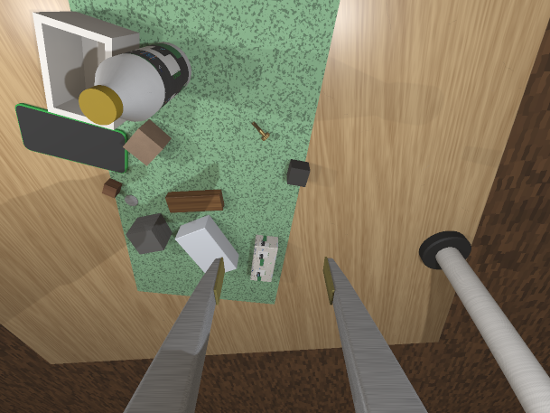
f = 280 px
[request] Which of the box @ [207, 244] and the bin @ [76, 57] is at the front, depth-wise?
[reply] the bin
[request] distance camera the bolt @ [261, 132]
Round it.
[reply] ~0.42 meters
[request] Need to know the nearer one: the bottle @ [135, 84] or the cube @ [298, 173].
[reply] the bottle
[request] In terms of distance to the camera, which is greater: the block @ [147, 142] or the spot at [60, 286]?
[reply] the spot at [60, 286]
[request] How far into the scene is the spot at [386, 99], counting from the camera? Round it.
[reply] ~0.40 meters
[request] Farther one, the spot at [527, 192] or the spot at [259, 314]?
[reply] the spot at [527, 192]
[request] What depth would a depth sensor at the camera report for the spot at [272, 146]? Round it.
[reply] ~0.45 meters
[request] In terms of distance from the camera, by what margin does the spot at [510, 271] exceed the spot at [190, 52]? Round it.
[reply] ~1.33 meters
